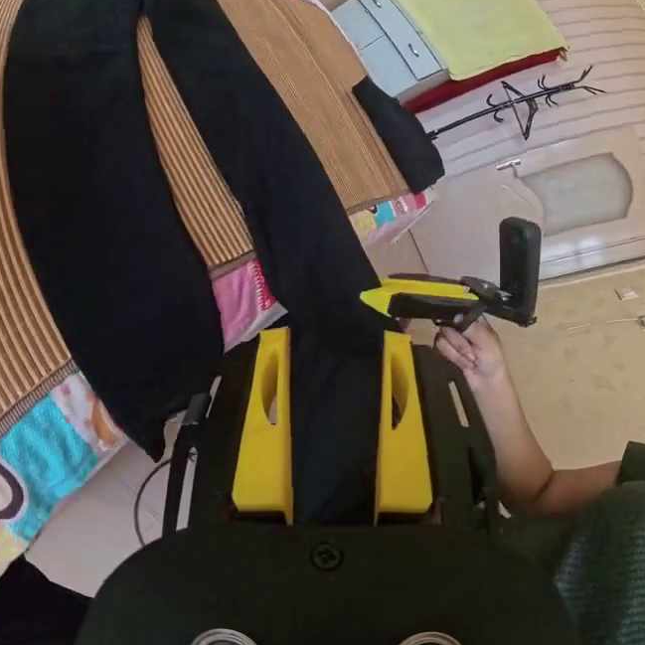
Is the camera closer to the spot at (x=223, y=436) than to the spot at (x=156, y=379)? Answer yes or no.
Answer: Yes.
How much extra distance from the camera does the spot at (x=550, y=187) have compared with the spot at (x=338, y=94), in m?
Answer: I'd say 0.991 m.
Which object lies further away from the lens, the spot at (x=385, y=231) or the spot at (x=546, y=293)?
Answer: The spot at (x=546, y=293) is the farther one.
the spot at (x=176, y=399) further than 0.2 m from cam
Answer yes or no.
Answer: Yes.
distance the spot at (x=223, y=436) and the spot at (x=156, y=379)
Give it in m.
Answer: Around 0.203 m.
